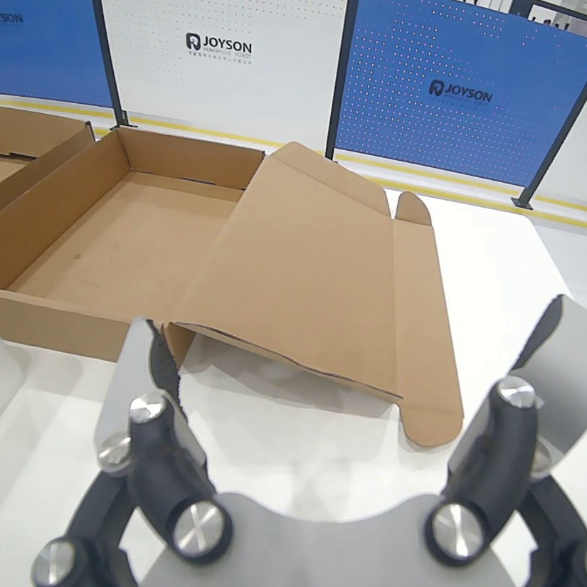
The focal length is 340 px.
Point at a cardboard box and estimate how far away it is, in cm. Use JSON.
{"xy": [299, 269], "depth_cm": 34.6}
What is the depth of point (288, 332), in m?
0.286
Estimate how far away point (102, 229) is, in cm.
40.7
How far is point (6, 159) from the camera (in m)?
0.475
